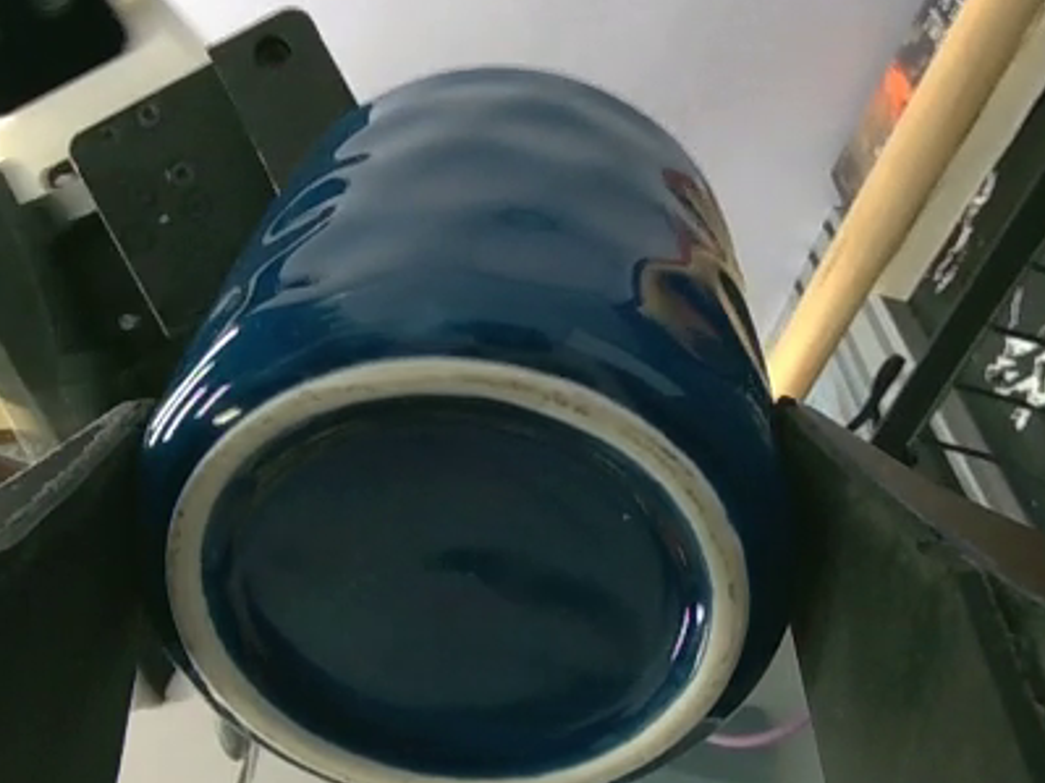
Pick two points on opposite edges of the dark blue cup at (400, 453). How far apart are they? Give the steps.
Physical size: about 7.3 cm
Endpoints: (142, 496), (768, 392)
Size in pixels = sqrt((768 - 142)^2 + (496 - 392)^2) = 635 px
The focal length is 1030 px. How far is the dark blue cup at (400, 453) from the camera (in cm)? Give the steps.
Distance = focal length * physical size / size in pixels = 1030 * 7.3 / 635 = 11.8 cm
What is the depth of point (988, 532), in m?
0.092
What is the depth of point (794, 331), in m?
0.357
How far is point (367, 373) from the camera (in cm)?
10.5
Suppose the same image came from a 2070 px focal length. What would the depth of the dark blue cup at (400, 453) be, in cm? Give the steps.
Distance = focal length * physical size / size in pixels = 2070 * 7.3 / 635 = 23.8 cm
